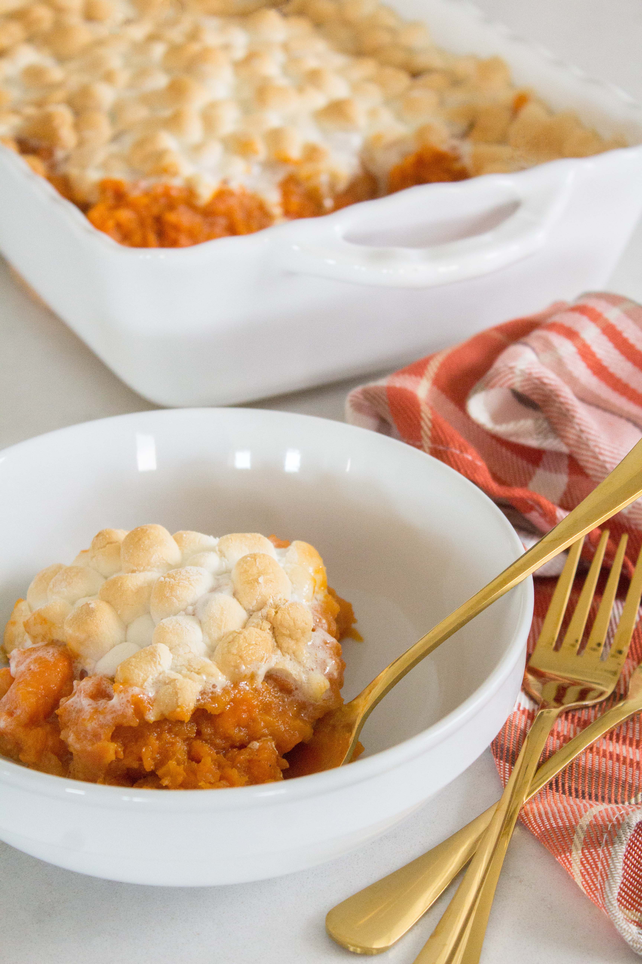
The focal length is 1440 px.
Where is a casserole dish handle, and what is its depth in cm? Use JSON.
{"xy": [445, 256], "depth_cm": 51.1}
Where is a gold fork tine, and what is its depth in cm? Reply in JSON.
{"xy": [584, 600], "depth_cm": 45.3}
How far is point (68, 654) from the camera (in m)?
0.393
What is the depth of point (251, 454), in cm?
46.6
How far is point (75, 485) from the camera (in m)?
0.458
